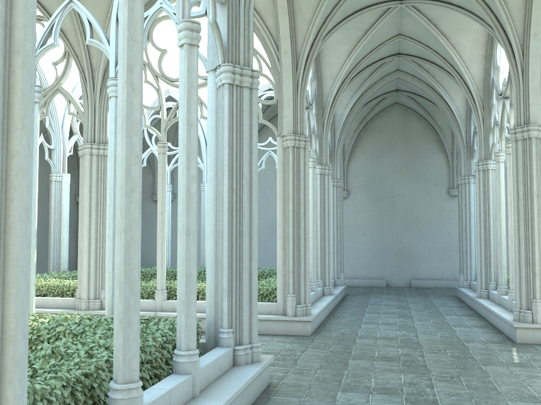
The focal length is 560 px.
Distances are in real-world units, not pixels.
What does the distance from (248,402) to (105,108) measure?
8.59 meters

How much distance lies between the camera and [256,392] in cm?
660

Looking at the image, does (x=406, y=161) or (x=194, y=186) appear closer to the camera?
(x=194, y=186)

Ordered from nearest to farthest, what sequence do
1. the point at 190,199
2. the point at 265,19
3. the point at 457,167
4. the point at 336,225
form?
the point at 190,199
the point at 265,19
the point at 336,225
the point at 457,167

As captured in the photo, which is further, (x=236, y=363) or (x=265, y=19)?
(x=265, y=19)

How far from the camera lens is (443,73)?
54.0 feet

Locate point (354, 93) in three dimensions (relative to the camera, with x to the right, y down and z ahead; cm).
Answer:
(283, -367, 1889)

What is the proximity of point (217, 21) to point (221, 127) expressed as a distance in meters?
1.34

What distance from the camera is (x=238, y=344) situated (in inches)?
269

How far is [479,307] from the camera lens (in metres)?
14.6

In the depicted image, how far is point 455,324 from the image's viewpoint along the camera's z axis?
41.4ft

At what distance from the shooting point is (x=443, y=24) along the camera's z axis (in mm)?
14317

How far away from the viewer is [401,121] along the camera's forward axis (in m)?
23.8

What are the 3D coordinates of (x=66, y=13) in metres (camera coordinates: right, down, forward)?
(-2.83, -2.63, 7.79)

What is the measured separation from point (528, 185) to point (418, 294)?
10189mm

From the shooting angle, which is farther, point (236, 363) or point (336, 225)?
point (336, 225)

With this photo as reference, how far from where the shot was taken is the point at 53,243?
17567 mm

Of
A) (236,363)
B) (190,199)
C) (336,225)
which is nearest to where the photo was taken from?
(190,199)

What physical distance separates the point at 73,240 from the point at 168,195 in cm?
764

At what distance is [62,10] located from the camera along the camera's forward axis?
25.5 ft

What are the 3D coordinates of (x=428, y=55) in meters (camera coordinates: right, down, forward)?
(4.64, -4.32, 16.46)

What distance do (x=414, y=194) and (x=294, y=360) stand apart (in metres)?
16.0

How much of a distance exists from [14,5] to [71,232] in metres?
24.9
